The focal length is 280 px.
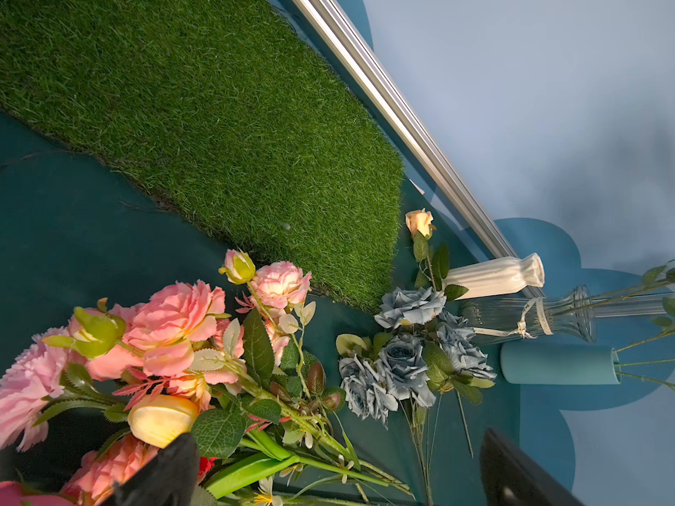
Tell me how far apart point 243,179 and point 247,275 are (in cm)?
11.2

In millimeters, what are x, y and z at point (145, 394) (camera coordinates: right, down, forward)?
(-133, 92, 191)

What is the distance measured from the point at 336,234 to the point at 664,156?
49.6 cm

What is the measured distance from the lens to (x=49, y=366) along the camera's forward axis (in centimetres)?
17.4

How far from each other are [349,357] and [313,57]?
0.398 meters

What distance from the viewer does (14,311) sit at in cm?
20.4

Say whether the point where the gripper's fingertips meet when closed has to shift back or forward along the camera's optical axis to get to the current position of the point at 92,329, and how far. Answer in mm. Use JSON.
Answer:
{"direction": "forward", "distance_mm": 86}

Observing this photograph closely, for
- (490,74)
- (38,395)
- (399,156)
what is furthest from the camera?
(399,156)

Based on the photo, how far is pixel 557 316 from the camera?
480mm

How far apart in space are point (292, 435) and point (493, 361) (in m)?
0.575

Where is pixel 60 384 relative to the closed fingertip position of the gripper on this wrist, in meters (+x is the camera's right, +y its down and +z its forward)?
(-0.178, 0.022, 0.085)

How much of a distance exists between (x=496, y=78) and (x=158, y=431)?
535mm

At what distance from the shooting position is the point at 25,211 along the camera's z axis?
21.9 centimetres

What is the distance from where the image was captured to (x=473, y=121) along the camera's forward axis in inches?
18.37

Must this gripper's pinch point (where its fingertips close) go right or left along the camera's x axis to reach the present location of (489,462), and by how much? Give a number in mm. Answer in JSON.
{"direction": "right", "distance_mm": 48}

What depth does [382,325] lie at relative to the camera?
16.96 inches

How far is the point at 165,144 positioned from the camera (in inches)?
11.02

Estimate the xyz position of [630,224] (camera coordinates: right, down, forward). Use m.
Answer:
(0.547, -0.048, 0.530)

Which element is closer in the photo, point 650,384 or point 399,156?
point 399,156

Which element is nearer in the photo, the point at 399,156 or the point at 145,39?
the point at 145,39

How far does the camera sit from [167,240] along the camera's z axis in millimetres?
273

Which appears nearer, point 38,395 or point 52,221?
point 38,395

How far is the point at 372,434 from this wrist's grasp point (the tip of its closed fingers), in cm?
35.2

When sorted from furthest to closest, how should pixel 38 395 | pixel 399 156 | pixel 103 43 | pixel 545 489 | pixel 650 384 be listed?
1. pixel 650 384
2. pixel 399 156
3. pixel 103 43
4. pixel 38 395
5. pixel 545 489

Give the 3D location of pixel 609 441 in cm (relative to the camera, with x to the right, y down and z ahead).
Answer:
(61.6, 39.8, 60.8)

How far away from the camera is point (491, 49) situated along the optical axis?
38.8 cm

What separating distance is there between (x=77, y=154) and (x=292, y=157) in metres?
0.207
